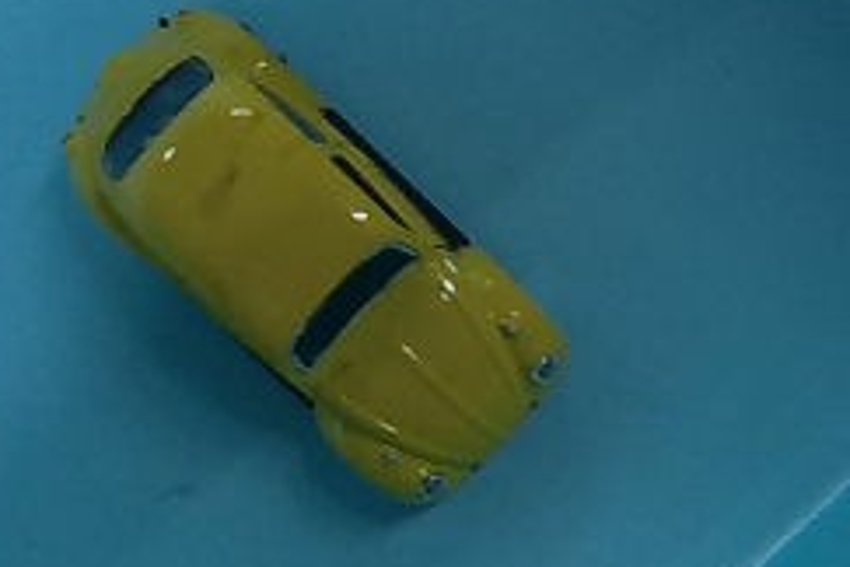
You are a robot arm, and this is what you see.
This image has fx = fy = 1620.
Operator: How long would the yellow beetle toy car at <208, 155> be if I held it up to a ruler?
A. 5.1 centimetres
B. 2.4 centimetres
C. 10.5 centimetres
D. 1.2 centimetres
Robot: C. 10.5 centimetres
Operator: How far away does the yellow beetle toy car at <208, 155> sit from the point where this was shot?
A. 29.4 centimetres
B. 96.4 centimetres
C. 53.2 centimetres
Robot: A. 29.4 centimetres
